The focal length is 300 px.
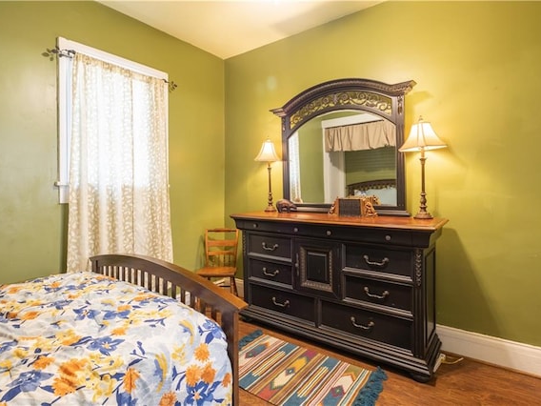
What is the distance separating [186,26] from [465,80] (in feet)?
7.86

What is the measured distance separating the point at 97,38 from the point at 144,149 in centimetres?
93

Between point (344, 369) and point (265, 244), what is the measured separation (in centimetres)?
106

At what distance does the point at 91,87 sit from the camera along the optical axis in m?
2.29

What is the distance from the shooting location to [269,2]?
2.48 metres

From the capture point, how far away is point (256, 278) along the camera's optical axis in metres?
2.61

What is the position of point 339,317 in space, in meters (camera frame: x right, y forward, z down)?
(0.49, 2.18, 0.82)

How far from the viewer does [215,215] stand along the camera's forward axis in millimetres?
3489

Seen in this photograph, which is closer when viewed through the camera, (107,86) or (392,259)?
(392,259)

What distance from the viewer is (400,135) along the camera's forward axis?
2.36 meters

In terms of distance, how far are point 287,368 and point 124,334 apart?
128 centimetres

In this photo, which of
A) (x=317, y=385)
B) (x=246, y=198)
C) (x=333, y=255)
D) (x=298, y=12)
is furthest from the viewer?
(x=246, y=198)

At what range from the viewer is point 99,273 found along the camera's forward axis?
2067mm

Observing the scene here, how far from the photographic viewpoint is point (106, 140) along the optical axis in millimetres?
2391

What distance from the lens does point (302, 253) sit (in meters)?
2.32

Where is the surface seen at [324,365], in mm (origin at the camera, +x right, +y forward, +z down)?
(359, 2040, 1092)

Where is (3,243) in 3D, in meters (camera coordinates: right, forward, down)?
(-1.78, 1.95, 0.27)

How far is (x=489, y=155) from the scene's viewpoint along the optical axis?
83.4 inches

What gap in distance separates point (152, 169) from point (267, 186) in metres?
1.16

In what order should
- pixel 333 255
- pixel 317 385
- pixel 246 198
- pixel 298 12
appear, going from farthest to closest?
pixel 246 198 → pixel 298 12 → pixel 333 255 → pixel 317 385

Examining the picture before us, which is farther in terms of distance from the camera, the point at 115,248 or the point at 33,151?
the point at 115,248

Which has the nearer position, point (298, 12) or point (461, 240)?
point (461, 240)

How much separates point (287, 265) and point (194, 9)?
228 cm
